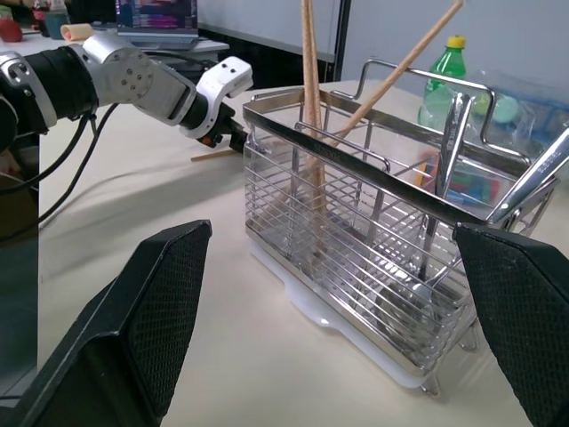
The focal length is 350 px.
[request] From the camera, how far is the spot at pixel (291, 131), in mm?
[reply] 230 mm or so.
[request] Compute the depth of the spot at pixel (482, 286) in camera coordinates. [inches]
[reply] 3.4 in or so.
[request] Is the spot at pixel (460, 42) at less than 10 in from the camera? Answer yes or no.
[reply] No.
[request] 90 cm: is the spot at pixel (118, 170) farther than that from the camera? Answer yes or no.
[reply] No.
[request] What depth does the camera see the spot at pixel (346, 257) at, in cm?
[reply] Somewhere near 25.1 cm.
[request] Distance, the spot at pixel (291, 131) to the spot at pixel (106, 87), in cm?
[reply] I get 20.7 cm.
